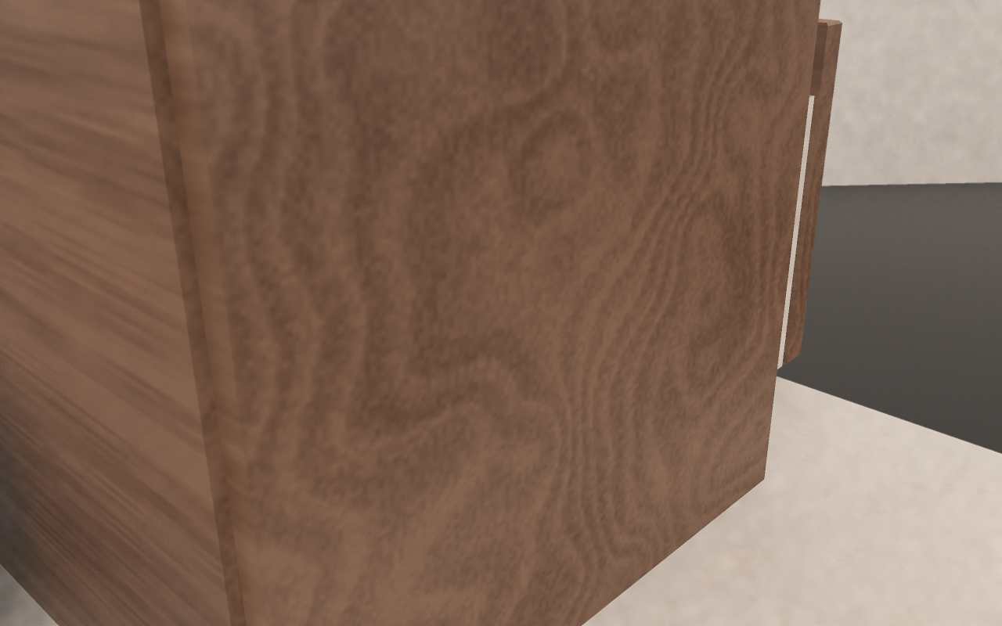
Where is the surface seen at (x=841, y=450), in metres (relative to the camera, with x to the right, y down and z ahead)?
(0.137, 0.055, 0.396)

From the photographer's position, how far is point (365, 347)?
0.669 ft

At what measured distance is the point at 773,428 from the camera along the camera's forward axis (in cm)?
41.2

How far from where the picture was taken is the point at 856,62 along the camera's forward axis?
3.701m

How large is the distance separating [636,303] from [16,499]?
0.636 feet

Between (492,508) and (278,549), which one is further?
(492,508)

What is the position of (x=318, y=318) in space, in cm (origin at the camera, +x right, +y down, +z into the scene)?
(-3.6, 0.1, 19.2)

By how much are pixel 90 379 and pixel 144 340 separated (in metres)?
0.036

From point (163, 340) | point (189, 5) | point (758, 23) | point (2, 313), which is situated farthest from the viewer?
point (758, 23)

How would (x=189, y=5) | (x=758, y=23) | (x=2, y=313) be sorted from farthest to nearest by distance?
1. (x=758, y=23)
2. (x=2, y=313)
3. (x=189, y=5)

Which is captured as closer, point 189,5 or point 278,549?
point 189,5

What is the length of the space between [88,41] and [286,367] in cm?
6.9

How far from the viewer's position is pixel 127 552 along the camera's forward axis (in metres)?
0.241

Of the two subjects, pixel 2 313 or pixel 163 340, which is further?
pixel 2 313

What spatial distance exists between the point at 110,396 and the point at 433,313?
0.074 metres

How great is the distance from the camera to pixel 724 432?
34.0 centimetres

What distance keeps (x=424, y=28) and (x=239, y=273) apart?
60mm

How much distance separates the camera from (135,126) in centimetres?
17.2

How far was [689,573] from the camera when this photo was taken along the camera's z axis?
0.326 meters

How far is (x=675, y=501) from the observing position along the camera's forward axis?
0.327 metres

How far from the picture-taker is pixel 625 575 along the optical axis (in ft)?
1.034

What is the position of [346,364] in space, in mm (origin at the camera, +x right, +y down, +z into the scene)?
(-32, 11, 201)

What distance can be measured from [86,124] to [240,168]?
3.7 cm
